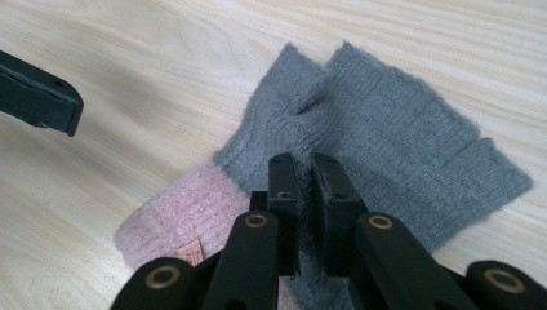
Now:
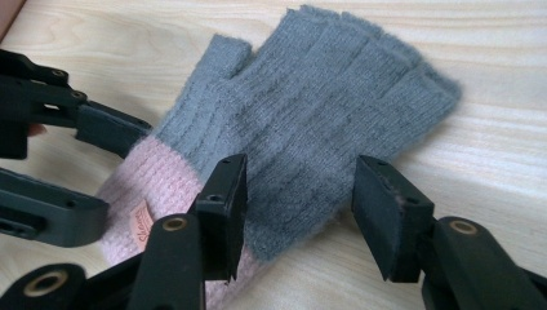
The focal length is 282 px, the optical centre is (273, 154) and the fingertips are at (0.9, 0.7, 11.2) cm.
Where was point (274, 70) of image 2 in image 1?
[328, 117]
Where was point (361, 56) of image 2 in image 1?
[425, 116]
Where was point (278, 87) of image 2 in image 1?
[331, 140]
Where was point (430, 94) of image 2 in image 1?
[501, 170]
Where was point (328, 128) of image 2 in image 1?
[384, 195]
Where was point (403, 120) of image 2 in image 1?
[468, 196]
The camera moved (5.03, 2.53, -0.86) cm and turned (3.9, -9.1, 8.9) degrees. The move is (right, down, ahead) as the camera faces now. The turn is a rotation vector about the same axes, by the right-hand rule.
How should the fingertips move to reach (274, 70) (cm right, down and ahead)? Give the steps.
In image 1: (328, 117)
Lens distortion: small
Corrected for the turn = (328, 117) rotated by (-3.9, 9.1, -8.9) degrees = (370, 123)
Shift in x = 370 - 274 = 96 px
Pixels from centre = 370 - 273 = 97 px
Depth = (focal length × move right - pixels from centre × move ahead) / shift = (282 × 5.03 - 97 × (-0.86)) / 96 = (1418.46 - (-83.42)) / 96 = 1501.88 / 96 = 15.6 cm
Right of the camera = (x - centre x) × depth / focal length = (274 - 273) × 15.6 / 282 = 0.1 cm
Down from the camera = (y - centre y) × depth / focal length = (70 - 154) × 15.6 / 282 = -4.6 cm
From the fingertips = (right, down, depth) - fingertips = (0.1, -4.6, 15.6) - (0.9, 0.7, 11.2) = (-0.8, -5.3, 4.4) cm
Between the fingers? no
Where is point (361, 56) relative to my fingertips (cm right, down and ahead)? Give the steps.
In image 1: (425, 116)
Lens distortion: small
Corrected for the turn = (425, 116) rotated by (-3.9, 9.1, -8.9) degrees = (479, 104)
Shift in x = 479 - 361 = 118 px
Pixels from centre = 479 - 273 = 206 px
Depth = (focal length × move right - pixels from centre × move ahead) / shift = (282 × 5.03 - 206 × (-0.86)) / 118 = (1418.46 - (-177.16)) / 118 = 1595.62 / 118 = 13.5 cm
Right of the camera = (x - centre x) × depth / focal length = (361 - 273) × 13.5 / 282 = 4.2 cm
Down from the camera = (y - centre y) × depth / focal length = (56 - 154) × 13.5 / 282 = -4.7 cm
From the fingertips = (right, down, depth) - fingertips = (4.2, -4.7, 13.5) - (0.9, 0.7, 11.2) = (3.3, -5.4, 2.3) cm
Between the fingers? no
